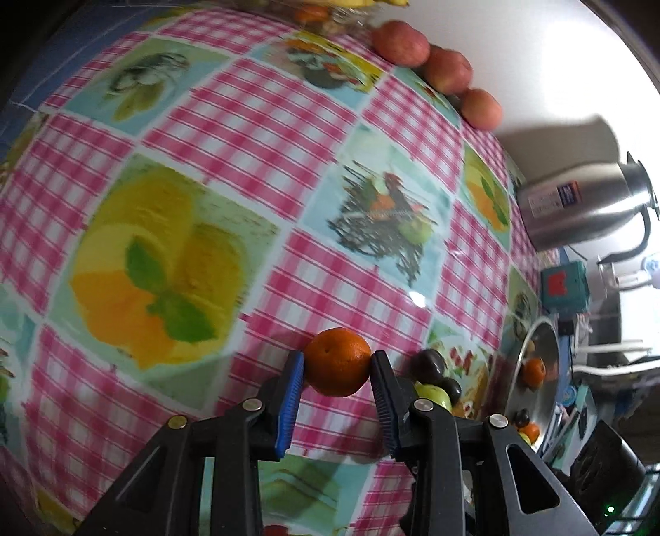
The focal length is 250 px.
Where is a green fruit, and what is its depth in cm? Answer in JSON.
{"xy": [434, 393], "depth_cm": 14.2}
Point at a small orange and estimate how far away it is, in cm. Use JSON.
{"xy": [338, 356], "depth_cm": 11.2}
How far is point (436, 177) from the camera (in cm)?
21.0
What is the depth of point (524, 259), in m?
0.284
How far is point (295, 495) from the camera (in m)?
0.121
